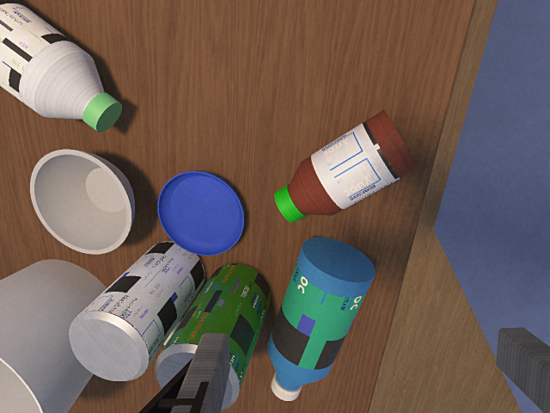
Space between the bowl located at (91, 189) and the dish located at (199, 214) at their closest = 2.0 cm
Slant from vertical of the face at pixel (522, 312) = 0 degrees
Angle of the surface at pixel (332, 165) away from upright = 56 degrees
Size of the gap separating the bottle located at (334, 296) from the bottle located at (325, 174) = 2.0 cm
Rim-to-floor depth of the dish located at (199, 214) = 1.1 cm
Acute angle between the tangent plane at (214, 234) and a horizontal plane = 0 degrees
